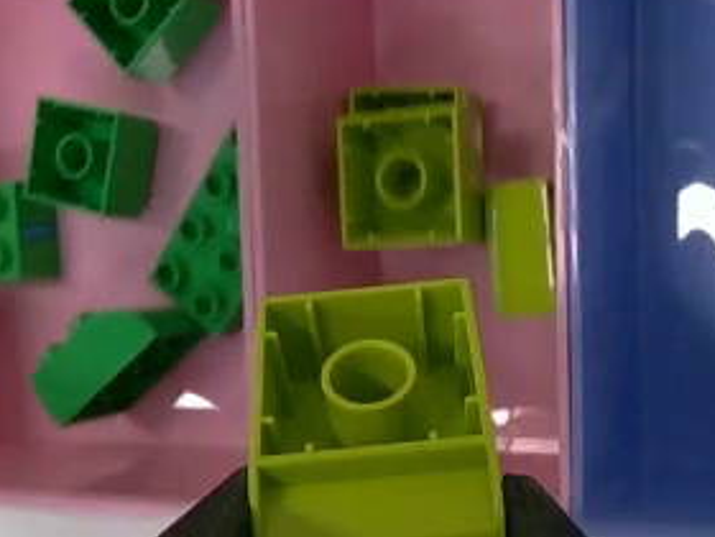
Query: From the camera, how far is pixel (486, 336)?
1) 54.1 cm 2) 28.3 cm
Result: 2
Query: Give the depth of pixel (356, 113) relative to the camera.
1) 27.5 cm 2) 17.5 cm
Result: 1
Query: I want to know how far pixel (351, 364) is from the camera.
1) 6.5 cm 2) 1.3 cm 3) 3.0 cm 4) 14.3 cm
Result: 4
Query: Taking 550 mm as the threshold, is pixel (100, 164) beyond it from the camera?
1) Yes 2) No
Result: 2
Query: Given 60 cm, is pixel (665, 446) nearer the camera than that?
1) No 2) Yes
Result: 2
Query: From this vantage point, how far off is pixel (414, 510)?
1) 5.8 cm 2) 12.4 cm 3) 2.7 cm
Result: 2
